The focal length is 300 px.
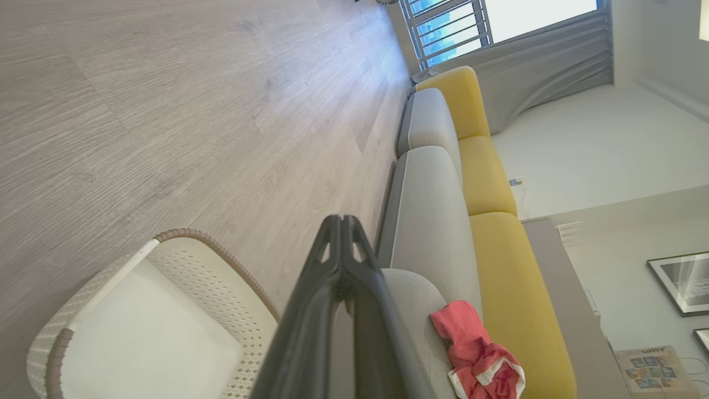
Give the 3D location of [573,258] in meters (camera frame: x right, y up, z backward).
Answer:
(1.600, -0.429, -2.170)

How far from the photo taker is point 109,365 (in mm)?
353

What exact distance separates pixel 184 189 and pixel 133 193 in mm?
93

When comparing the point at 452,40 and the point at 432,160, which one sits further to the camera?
the point at 452,40

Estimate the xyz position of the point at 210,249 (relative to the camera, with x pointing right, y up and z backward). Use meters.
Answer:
(-0.203, -0.069, -0.414)

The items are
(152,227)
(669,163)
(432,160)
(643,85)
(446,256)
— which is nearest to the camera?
(152,227)

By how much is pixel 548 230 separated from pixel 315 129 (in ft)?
6.01

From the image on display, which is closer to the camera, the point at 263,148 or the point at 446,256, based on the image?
the point at 263,148

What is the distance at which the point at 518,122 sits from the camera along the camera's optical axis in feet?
11.17

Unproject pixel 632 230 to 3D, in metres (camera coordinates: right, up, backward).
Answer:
(2.044, -0.232, -2.146)

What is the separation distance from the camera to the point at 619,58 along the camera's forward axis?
9.974 ft

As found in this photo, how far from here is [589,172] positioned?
236.7 centimetres

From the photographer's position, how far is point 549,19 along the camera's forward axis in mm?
3158

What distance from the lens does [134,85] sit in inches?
19.81

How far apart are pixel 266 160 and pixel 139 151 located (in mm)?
330

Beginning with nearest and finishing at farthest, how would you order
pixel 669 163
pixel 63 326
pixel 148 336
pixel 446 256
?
pixel 63 326 < pixel 148 336 < pixel 446 256 < pixel 669 163

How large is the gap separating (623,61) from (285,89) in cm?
393.1

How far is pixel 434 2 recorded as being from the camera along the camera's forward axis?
3.31 meters

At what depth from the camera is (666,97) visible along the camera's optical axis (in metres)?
2.68

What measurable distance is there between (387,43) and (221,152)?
2.54m

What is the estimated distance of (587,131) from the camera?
2784 mm

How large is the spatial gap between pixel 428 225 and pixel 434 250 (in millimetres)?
148

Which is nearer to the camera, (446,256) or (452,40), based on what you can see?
(446,256)
